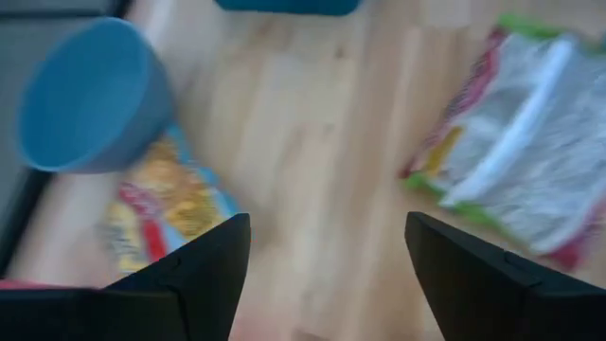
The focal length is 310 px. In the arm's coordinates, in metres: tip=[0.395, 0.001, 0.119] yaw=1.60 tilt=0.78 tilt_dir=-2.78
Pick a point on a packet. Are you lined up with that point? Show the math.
Packet: pixel (169, 205)
Spot straight below the gripper: (373, 261)
Gap right in the picture ≈ -0.138 m
Gap up in the picture ≈ 0.039 m
Picture right, in the arm's axes = (cos(yaw), sin(yaw)) = (cos(1.60), sin(1.60)) = (-0.029, 1.000)
Picture up, in the arm's axes = (-sin(yaw), cos(yaw)) = (-1.000, -0.029)
Move = gap right × picture right + gap up × picture up = -0.138 × (-0.029, 1.000) + 0.039 × (-1.000, -0.029) = (-0.035, -0.139) m
New position = tip + move = (0.395, 0.001) + (-0.035, -0.139) = (0.360, -0.138) m
Distance to move = √((-0.035)² + (-0.139)²) = 0.143 m
Lined up (within 0.02 m)? 0.143 ≥ 0.02, so no
